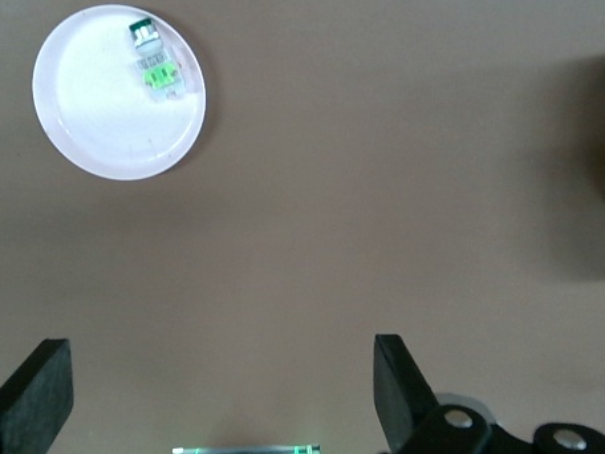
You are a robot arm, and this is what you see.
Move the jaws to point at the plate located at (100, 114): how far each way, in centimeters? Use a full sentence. Lining up the fingers on the plate located at (100, 114) means moving them 16.5 centimeters to the left and 6.9 centimeters up.
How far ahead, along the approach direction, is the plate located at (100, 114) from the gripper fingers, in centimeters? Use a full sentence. The gripper's remaining advance to be level with the plate located at (100, 114) is 40.7 centimeters.
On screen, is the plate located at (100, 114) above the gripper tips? Yes.
